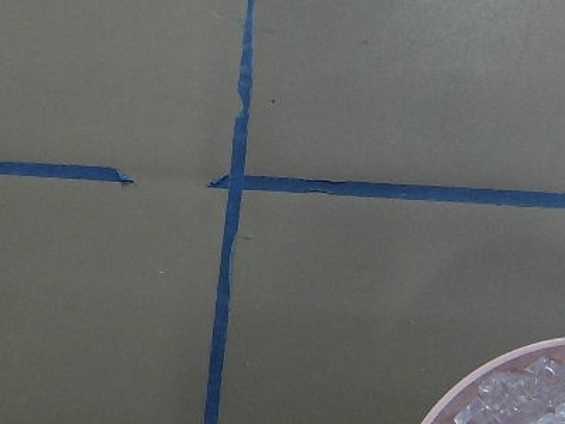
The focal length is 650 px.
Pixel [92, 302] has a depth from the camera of 45.4 centimetres.
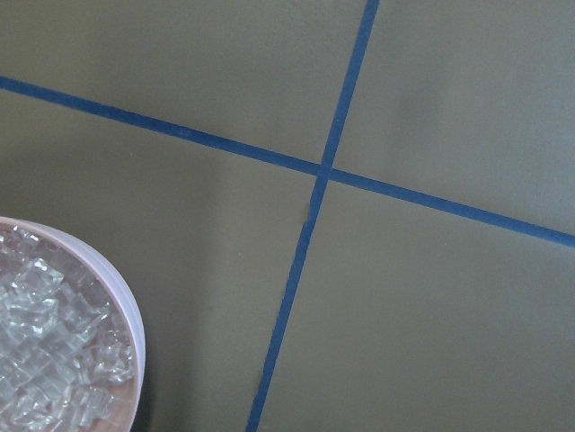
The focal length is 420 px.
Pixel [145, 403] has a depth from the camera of 36.4 centimetres.
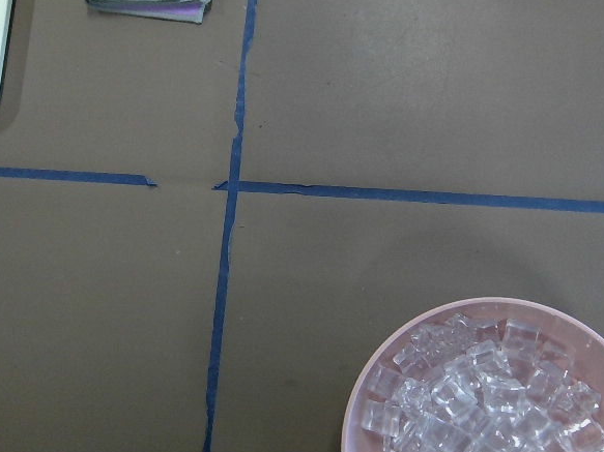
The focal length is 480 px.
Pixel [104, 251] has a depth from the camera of 45.2 centimetres.
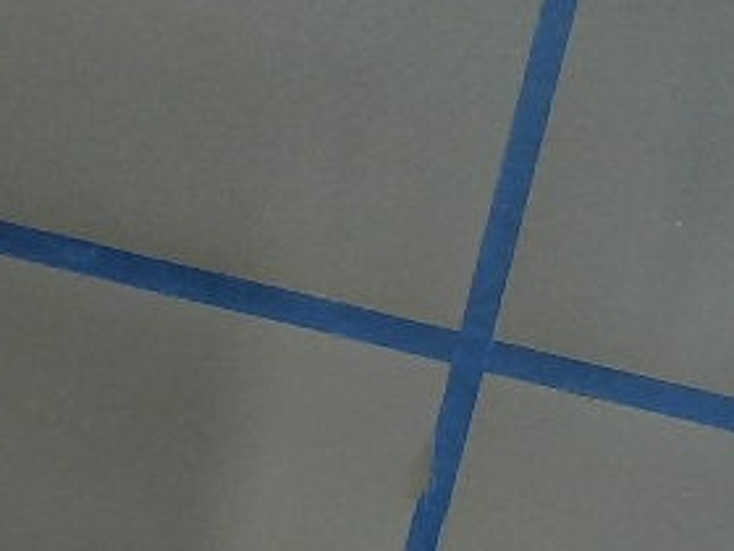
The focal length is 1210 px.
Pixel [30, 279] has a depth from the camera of 36.6 centimetres.
